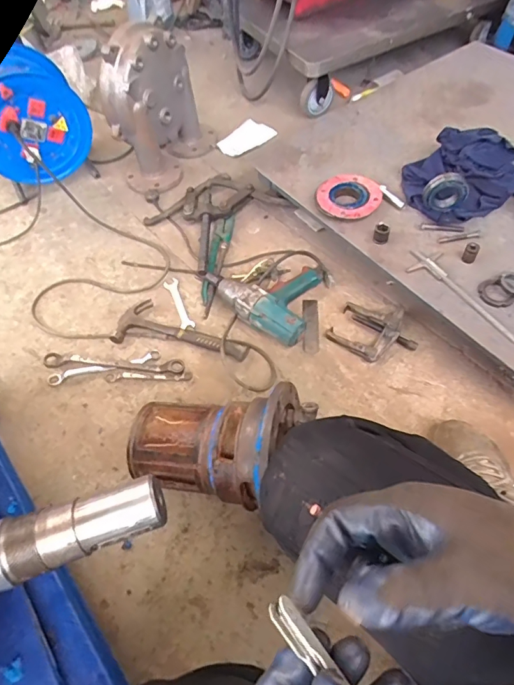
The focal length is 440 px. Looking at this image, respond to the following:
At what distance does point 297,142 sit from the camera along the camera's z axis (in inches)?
49.28

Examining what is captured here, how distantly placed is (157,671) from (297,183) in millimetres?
1067

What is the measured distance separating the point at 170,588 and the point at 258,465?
296 millimetres

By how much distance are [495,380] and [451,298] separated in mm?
199

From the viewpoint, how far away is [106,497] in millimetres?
365

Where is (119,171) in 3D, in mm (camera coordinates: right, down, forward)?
(-430, -536, 1381)

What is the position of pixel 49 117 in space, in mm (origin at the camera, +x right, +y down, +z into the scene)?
(-559, -606, 1188)

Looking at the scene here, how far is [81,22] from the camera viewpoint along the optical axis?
2008mm

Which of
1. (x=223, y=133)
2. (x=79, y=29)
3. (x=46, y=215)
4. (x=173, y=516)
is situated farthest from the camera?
(x=79, y=29)

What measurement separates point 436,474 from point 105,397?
73.2 centimetres

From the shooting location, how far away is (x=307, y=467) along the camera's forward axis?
1.373ft

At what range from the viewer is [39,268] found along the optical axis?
3.860ft

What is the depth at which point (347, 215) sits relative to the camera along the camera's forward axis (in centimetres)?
102.2

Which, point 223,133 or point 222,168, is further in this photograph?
point 223,133

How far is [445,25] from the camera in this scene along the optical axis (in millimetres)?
1492

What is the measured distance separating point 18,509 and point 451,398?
31.56 inches

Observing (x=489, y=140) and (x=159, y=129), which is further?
(x=159, y=129)

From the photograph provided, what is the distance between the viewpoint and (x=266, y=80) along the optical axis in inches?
57.00

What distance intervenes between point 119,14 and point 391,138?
161.3 cm

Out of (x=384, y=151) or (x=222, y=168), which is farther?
(x=222, y=168)

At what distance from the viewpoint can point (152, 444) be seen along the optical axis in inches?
29.62

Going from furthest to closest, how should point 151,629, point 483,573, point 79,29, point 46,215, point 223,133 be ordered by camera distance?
1. point 79,29
2. point 223,133
3. point 46,215
4. point 151,629
5. point 483,573

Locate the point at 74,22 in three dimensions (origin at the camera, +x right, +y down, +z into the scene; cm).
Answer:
(-83.1, -145.4, 200.4)
